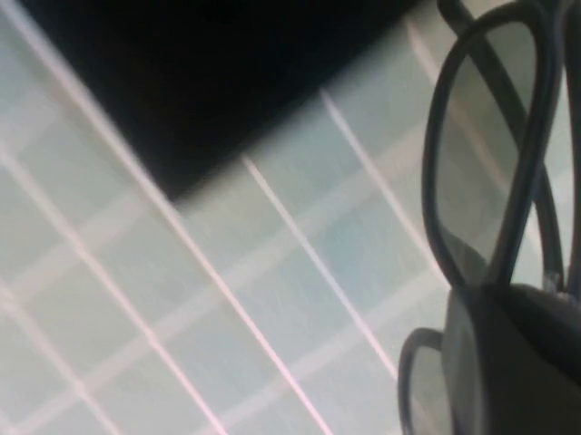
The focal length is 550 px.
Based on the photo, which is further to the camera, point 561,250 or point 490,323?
point 561,250

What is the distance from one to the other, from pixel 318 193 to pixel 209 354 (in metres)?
0.089

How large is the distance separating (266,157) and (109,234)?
0.250ft

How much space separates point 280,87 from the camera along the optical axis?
0.229m

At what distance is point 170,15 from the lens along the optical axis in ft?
0.734

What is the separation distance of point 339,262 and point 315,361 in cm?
4.8

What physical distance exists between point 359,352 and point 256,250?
0.220 ft

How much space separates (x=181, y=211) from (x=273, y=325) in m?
0.066

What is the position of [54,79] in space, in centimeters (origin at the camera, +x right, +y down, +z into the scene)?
(-9.6, -6.2, 22.8)

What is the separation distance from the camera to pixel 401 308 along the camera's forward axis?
0.818 feet

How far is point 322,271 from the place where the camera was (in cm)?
24.6

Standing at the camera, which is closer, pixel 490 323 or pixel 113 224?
pixel 490 323

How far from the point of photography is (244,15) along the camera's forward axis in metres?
0.224

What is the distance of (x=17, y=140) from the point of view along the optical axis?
0.763ft

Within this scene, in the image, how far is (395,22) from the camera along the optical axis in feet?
0.745

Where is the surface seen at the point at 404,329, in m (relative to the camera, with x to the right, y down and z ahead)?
(0.053, 0.046, 0.251)

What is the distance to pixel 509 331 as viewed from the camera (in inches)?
3.70

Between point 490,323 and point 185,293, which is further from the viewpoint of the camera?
point 185,293

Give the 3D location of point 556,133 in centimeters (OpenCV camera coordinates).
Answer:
(11.4, -4.1, 23.8)

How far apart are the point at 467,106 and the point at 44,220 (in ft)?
0.614

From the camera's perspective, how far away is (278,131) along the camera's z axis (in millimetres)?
235
